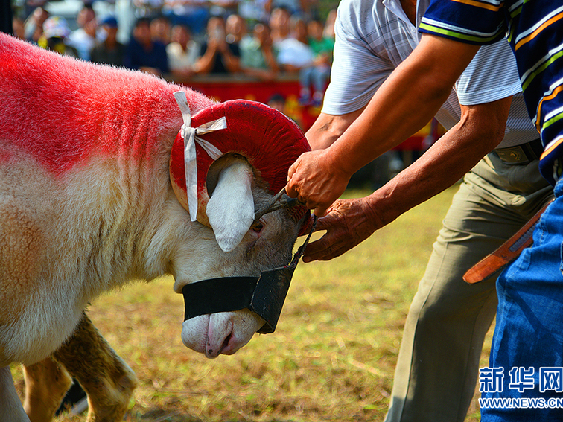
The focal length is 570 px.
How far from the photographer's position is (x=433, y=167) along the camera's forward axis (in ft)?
7.63

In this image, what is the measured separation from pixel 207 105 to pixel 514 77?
3.93ft

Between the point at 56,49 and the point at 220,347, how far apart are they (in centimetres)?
371

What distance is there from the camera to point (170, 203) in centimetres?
225

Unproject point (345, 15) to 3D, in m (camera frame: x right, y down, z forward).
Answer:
(0.29, -0.90, 2.63)

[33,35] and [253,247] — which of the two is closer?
[253,247]

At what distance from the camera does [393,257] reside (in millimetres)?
6403

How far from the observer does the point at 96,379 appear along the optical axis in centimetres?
267

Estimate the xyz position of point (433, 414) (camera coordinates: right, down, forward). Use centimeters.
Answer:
(74, 99, 280)

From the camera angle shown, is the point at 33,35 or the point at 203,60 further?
the point at 203,60

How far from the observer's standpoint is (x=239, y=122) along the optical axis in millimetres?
2134

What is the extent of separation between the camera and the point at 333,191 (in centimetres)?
196

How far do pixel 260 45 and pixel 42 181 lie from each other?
9.23 m

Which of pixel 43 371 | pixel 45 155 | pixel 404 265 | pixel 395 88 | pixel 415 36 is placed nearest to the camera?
pixel 395 88

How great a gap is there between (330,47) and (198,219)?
9270mm

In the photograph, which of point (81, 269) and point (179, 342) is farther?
point (179, 342)

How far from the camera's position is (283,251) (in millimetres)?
2421

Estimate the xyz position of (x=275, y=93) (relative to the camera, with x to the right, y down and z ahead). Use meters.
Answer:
(-0.11, -2.08, 10.05)

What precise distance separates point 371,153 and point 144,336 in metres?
3.10

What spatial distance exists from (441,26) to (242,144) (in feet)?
2.92

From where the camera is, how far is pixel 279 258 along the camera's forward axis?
241 centimetres

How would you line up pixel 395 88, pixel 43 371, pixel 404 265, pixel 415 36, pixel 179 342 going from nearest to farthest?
pixel 395 88, pixel 415 36, pixel 43 371, pixel 179 342, pixel 404 265

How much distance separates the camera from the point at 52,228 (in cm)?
201
